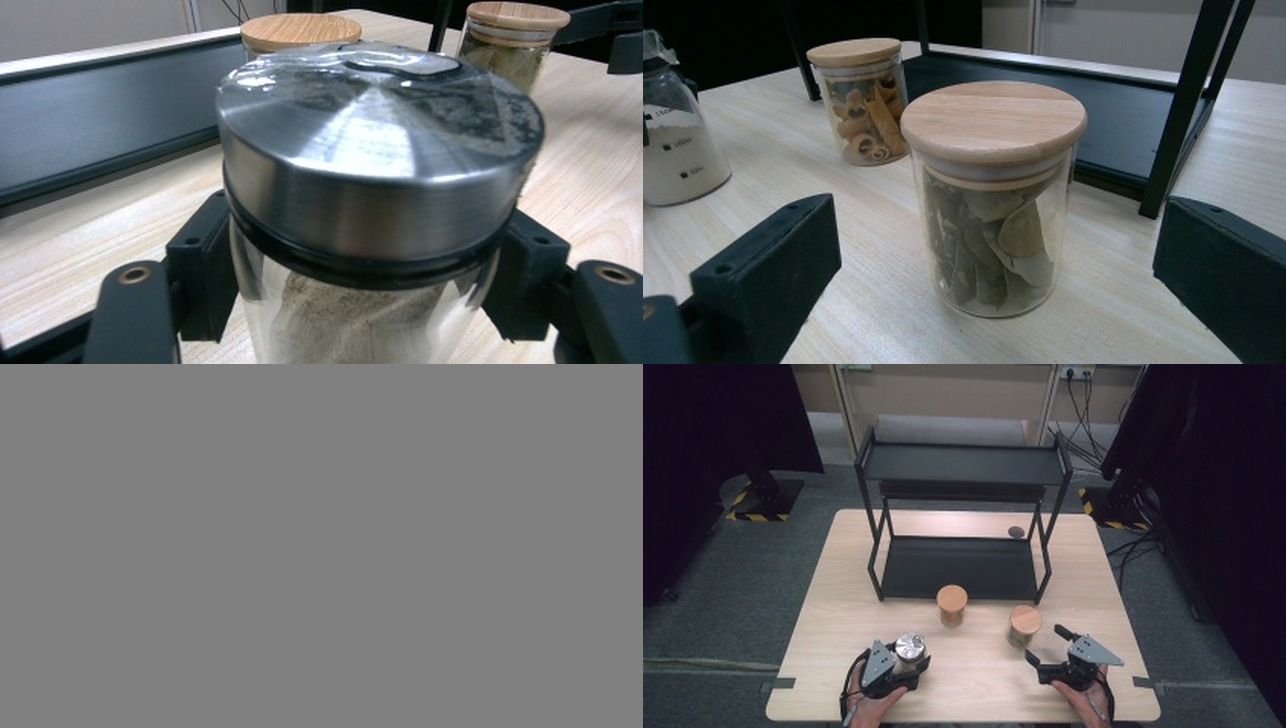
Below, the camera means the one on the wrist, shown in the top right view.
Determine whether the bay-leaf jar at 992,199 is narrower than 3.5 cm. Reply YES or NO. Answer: NO
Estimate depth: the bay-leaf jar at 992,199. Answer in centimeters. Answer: 11.1 cm
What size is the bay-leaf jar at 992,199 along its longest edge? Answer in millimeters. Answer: 103 mm
